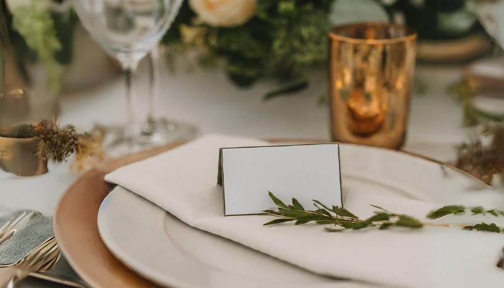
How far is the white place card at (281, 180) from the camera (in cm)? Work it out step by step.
Endpoints: (217, 182), (341, 176)
Real size ≈ 9.1 cm
Apparent size = √((341 - 217)² + (182 - 176)²) = 124 px
Focal length ≈ 540 px
Distance from the camera = focal length · real size / apparent size = 540 · 9.1 / 124 = 39.6 cm
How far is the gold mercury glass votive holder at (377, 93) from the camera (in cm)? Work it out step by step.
Endpoints: (372, 22), (372, 146)
Real size ≈ 13.3 cm
Apparent size = 146 - 22 = 124 px
Distance from the camera = focal length · real size / apparent size = 540 · 13.3 / 124 = 57.9 cm
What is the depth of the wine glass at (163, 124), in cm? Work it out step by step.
Endpoints: (150, 51), (193, 137)
Real size ≈ 13.1 cm
Apparent size = √((193 - 150)² + (137 - 51)²) = 96 px
Distance from the camera = focal length · real size / apparent size = 540 · 13.1 / 96 = 73.7 cm
